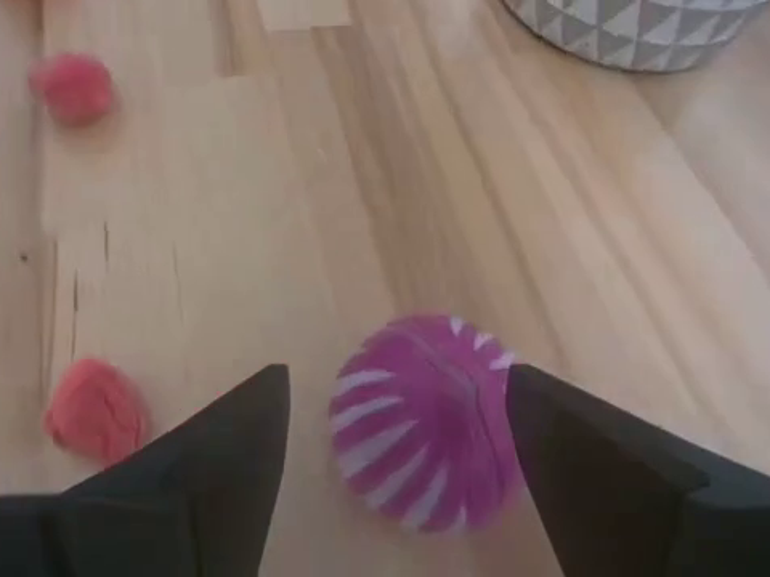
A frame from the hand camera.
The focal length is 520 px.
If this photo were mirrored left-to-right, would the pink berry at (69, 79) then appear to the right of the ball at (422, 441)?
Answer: yes
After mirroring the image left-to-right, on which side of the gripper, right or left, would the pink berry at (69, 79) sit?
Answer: right
